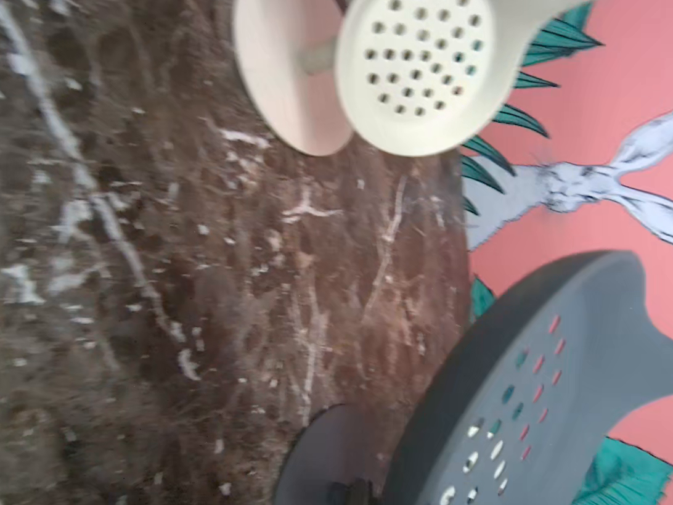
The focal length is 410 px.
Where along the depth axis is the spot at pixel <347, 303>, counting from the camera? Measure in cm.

38.5 cm.

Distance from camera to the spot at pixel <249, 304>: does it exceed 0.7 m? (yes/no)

No.

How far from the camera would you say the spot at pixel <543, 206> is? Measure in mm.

570 mm.

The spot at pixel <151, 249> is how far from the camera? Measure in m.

0.248 m.

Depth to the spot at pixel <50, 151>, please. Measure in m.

0.211 m.

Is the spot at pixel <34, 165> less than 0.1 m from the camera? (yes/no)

No.

